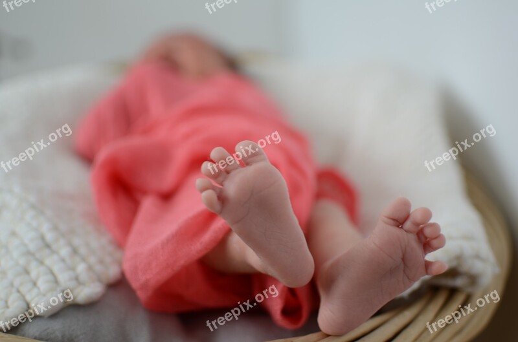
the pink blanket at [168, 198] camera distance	51 centimetres
